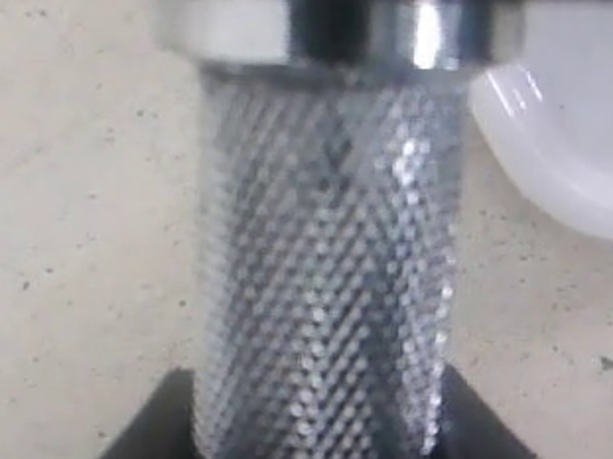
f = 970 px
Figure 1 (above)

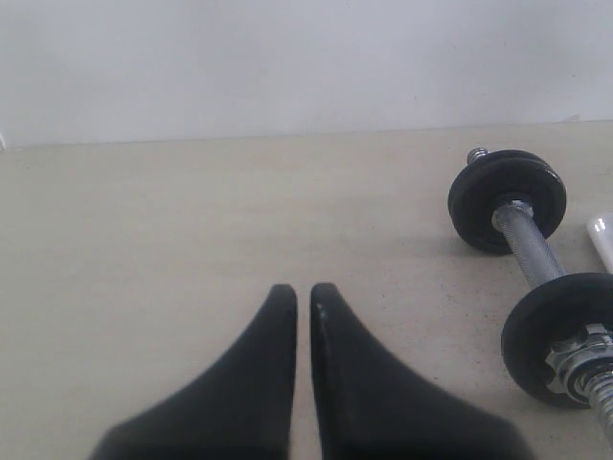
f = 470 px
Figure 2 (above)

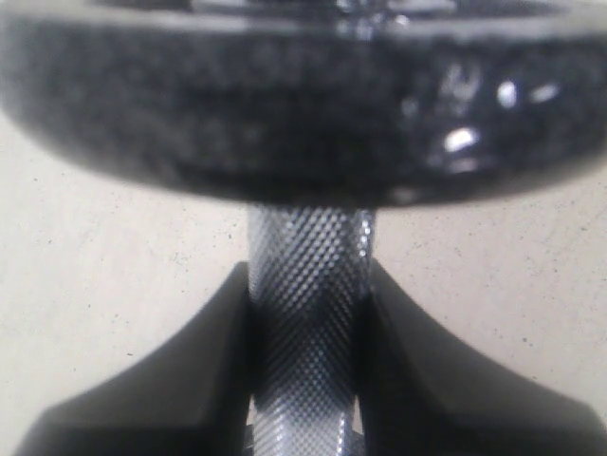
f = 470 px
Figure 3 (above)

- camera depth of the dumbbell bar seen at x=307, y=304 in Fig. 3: 10.1 cm
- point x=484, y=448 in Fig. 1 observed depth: 9.9 cm
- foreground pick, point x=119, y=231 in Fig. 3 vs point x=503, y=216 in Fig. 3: Point x=503, y=216 in Fig. 3
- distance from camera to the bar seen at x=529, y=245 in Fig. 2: 30.7 cm
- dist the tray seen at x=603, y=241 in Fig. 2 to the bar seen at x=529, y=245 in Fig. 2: 14.2 cm
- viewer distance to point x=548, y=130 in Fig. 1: 21.9 cm
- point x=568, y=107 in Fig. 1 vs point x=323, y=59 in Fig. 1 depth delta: 13.9 cm
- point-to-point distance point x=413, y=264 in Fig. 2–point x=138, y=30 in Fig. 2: 40.0 cm
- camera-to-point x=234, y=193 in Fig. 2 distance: 50.9 cm
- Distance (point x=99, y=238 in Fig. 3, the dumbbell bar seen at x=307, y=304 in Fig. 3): 18.3 cm
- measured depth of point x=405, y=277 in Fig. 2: 38.6 cm
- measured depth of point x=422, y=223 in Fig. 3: 19.2 cm
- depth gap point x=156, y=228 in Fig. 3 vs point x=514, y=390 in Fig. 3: 16.6 cm
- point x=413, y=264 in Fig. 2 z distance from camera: 40.0 cm
